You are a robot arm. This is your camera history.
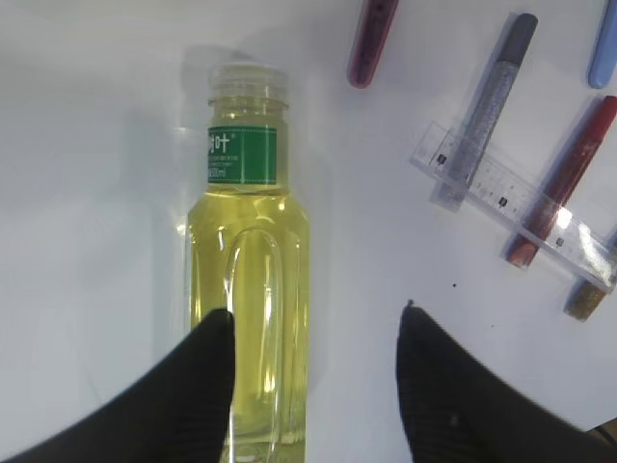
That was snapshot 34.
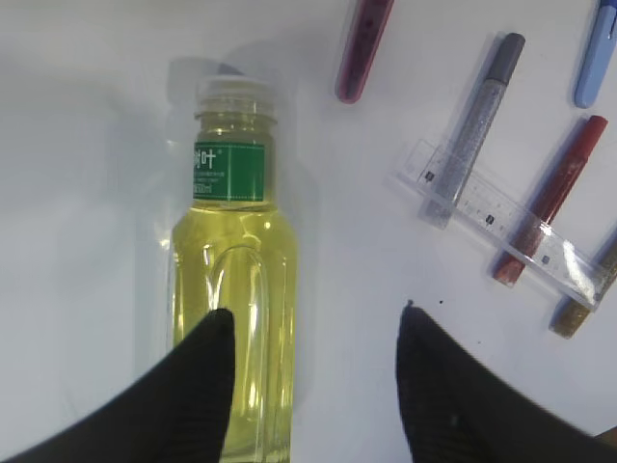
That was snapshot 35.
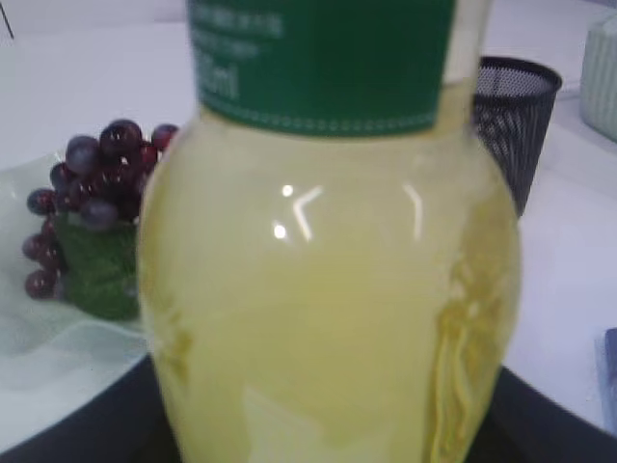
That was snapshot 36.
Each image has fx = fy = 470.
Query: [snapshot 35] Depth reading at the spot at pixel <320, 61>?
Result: I'd estimate 28 cm.
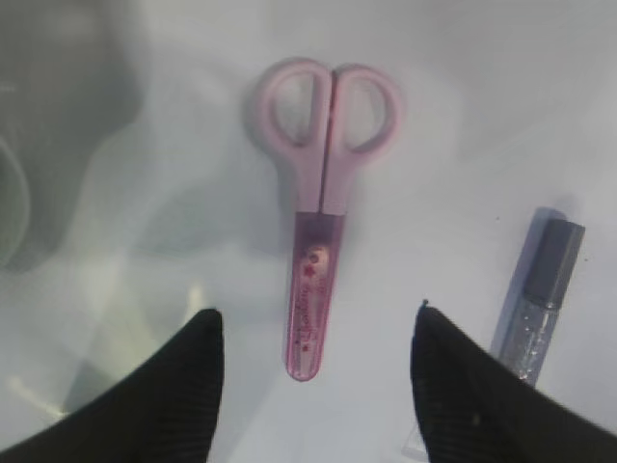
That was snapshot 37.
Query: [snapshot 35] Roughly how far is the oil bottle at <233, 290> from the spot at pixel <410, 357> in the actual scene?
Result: About 14 cm, straight-line.
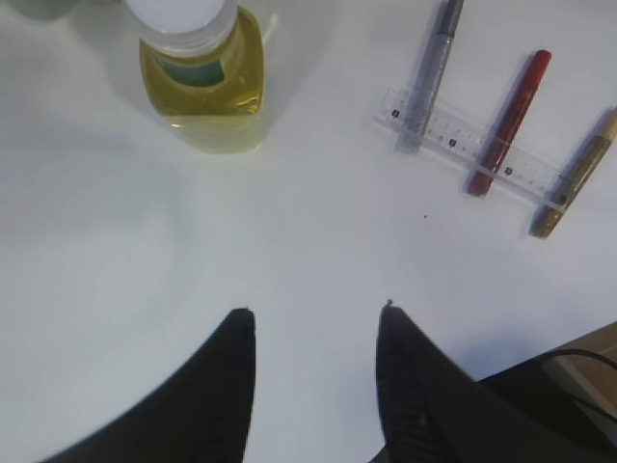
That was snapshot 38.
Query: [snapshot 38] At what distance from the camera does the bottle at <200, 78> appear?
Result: I'd say 21 cm.
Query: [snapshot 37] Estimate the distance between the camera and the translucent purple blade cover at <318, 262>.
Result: Roughly 18 cm.
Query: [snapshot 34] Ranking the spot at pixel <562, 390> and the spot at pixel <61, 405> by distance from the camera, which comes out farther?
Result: Farther: the spot at pixel <562, 390>
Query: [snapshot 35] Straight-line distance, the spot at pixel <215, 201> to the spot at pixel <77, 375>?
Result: 13 cm
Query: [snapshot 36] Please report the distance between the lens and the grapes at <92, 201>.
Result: About 25 cm from the camera.
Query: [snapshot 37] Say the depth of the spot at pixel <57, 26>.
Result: It's roughly 17 cm from the lens.
